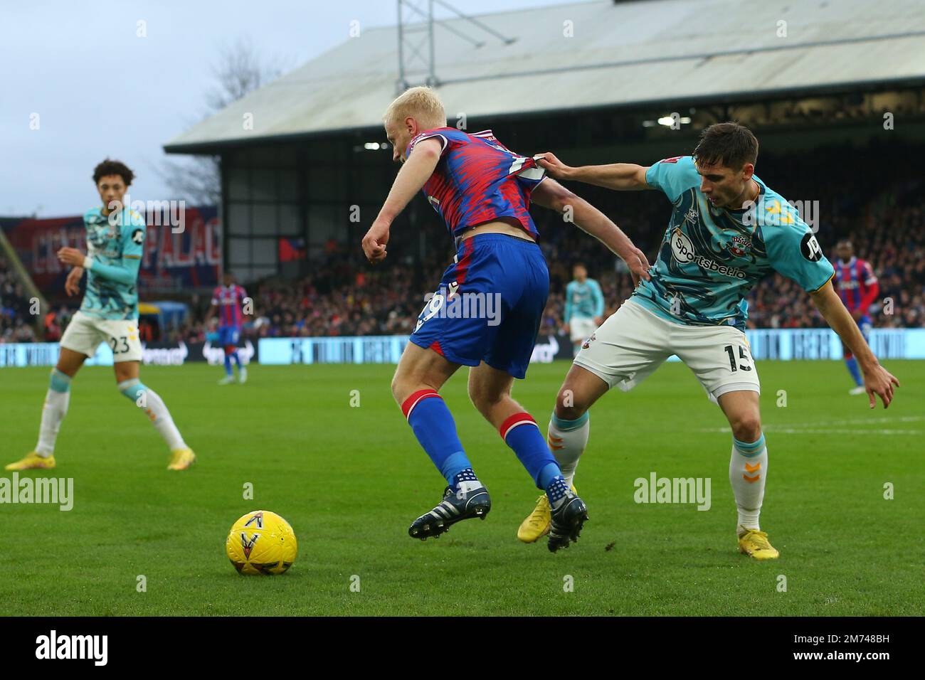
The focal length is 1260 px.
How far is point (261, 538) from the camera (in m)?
5.52
